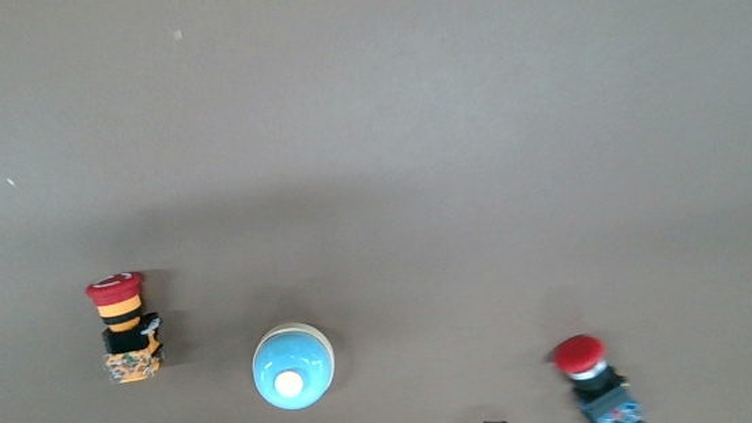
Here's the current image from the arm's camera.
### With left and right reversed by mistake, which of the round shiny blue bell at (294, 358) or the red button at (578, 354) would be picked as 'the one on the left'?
The red button

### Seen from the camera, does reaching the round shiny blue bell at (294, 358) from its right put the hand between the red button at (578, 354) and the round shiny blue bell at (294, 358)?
Yes

